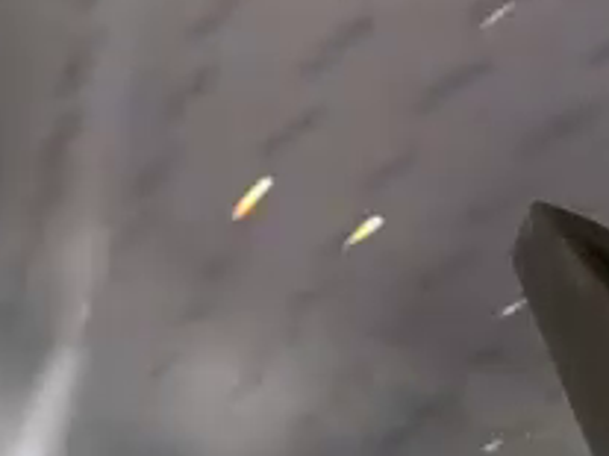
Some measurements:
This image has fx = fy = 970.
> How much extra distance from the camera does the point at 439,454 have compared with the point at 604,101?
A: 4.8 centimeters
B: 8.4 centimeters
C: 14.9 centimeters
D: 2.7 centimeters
B
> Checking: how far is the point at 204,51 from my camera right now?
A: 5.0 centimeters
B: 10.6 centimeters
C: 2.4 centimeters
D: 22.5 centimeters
D
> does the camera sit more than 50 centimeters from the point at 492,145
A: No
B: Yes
A
